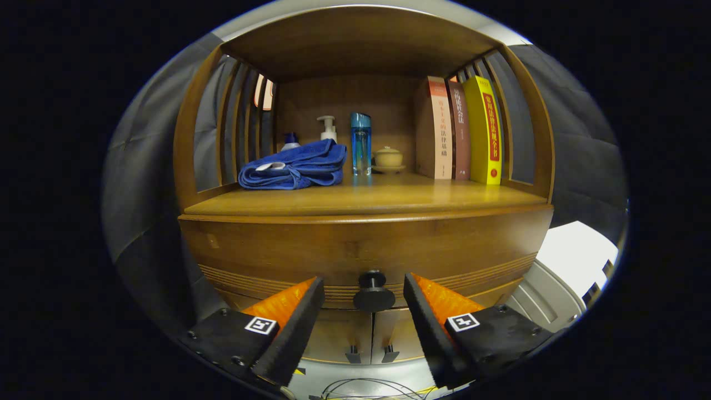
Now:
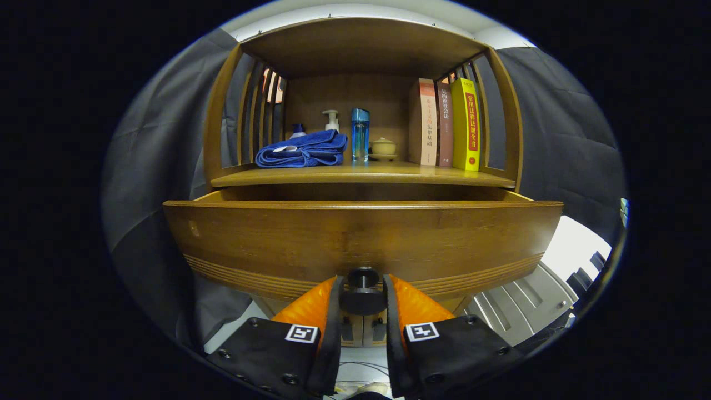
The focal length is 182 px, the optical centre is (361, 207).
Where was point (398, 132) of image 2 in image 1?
[404, 139]
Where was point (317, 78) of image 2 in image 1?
[310, 81]
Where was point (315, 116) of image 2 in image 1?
[309, 123]
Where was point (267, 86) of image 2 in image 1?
[253, 91]
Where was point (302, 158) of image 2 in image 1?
[291, 177]
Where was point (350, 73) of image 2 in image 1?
[347, 74]
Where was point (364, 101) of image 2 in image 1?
[364, 105]
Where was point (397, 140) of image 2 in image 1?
[404, 148]
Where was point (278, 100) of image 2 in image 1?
[266, 106]
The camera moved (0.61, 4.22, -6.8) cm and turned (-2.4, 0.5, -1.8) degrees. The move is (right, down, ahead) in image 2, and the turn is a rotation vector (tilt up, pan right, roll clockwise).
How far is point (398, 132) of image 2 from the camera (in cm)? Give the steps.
Match in image 1: (404, 139)
Lens distortion: too large to triangulate
Estimated depth ~ 54.2 cm
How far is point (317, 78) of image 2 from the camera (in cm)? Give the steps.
Match in image 1: (310, 81)
Lens distortion: too large to triangulate
Estimated depth ~ 46.6 cm
